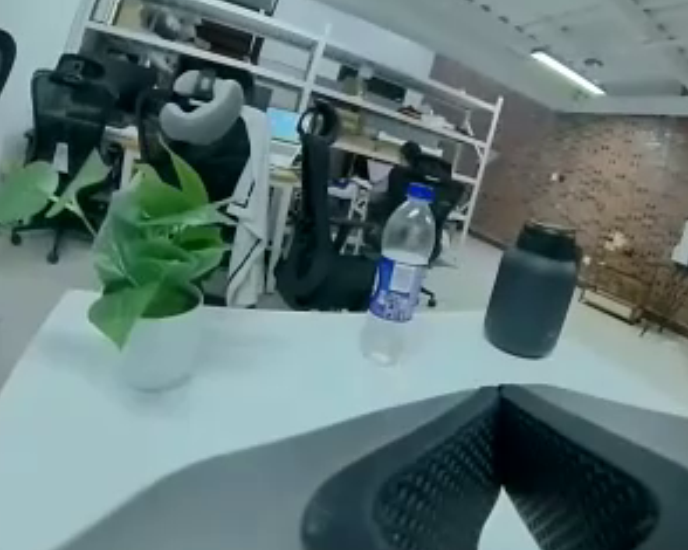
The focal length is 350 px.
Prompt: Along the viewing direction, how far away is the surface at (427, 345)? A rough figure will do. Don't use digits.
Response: Fifty-four centimetres.

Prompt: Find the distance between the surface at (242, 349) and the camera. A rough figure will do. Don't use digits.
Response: Forty-six centimetres.

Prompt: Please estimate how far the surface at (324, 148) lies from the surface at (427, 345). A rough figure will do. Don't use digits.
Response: One hundred centimetres.

